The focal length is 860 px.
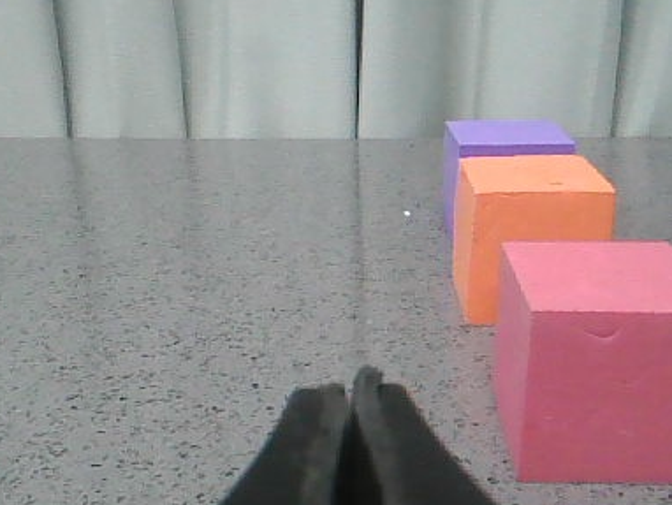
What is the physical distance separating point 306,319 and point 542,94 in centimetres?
40.2

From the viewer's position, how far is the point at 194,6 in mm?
693

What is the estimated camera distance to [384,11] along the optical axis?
26.86 inches

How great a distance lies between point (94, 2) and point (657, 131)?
18.59 inches

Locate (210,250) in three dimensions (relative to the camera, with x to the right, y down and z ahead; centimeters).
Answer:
(-6.9, -0.1, 47.2)

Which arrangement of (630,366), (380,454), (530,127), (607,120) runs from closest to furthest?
(380,454) → (630,366) → (530,127) → (607,120)

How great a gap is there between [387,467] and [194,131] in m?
0.663

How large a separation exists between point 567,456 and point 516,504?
0.023 metres

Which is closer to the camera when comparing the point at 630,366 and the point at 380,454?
the point at 380,454

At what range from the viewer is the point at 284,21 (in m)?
0.692

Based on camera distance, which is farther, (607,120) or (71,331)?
(607,120)

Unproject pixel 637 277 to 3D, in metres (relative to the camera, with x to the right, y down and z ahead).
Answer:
(0.096, 0.008, 0.275)

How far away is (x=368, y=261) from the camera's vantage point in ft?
1.495

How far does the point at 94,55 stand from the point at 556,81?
37.9 centimetres

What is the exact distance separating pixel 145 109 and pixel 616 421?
1.775ft

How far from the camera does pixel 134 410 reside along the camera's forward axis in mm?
316

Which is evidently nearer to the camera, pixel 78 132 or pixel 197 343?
pixel 197 343

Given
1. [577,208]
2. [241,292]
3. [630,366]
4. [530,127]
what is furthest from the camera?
[530,127]

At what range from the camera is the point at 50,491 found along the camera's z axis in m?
0.272

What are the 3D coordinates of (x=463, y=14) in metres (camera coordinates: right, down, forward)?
(0.104, -0.194, 0.701)

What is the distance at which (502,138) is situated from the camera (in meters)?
0.461

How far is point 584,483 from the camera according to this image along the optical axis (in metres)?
0.275

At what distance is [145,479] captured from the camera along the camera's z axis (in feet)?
0.911
